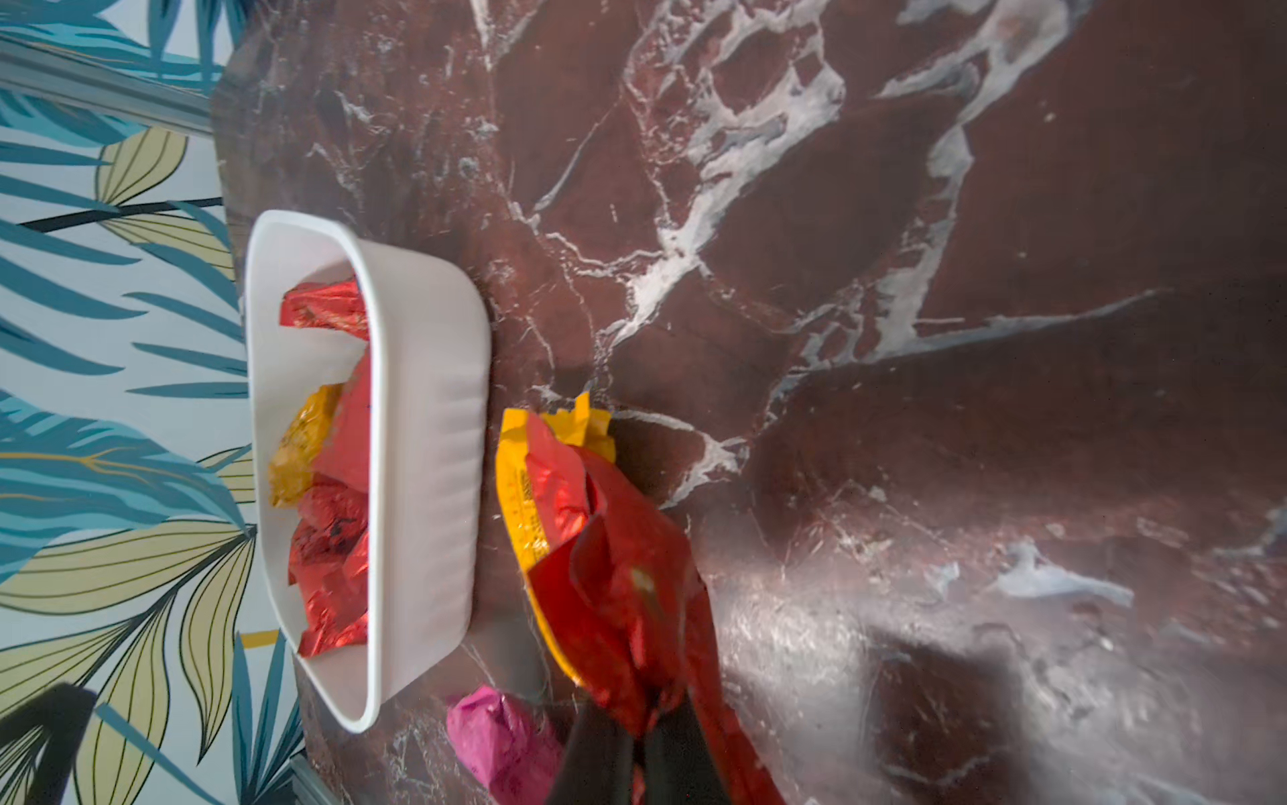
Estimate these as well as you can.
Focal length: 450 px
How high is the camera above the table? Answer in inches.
5.9
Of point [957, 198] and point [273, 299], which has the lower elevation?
point [957, 198]
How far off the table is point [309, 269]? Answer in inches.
1.6
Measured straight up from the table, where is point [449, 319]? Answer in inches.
1.2
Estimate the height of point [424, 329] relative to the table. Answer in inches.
1.7
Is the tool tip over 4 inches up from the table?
no
